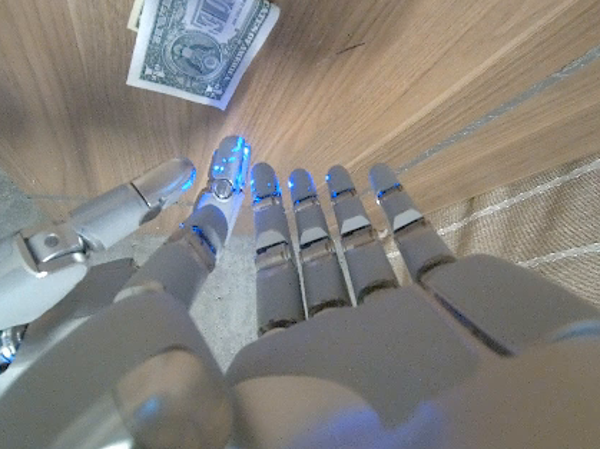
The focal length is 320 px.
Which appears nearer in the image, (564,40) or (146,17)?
(146,17)

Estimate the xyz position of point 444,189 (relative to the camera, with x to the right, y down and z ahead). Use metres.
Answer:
(0.263, -0.058, 0.574)

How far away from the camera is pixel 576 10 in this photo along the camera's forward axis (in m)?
0.210

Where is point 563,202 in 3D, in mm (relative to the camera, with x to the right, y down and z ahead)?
(424, -32, 502)

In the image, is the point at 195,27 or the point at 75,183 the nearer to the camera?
the point at 195,27

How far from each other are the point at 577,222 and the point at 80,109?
65.6 centimetres

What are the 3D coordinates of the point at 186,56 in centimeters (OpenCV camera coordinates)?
(-7.8, -10.6, 22.6)

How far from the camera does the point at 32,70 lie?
23.1 centimetres

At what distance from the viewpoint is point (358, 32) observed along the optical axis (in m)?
0.217

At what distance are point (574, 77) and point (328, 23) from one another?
0.238 m

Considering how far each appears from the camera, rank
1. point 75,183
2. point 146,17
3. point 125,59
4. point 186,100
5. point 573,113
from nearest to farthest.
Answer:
1. point 146,17
2. point 125,59
3. point 186,100
4. point 573,113
5. point 75,183

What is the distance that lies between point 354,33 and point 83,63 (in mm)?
186

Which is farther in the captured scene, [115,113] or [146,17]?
[115,113]

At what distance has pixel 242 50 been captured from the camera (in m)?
0.224

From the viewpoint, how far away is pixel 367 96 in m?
0.286

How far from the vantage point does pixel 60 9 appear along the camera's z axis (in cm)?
18.6

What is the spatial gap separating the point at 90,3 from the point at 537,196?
2.086 ft

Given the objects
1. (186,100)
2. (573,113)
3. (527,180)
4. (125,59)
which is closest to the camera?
(125,59)

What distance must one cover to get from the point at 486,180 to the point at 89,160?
58.1cm

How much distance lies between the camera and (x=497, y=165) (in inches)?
18.56

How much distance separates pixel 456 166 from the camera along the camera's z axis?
46.6 centimetres

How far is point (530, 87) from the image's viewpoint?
0.950 feet

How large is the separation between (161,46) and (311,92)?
0.384 ft
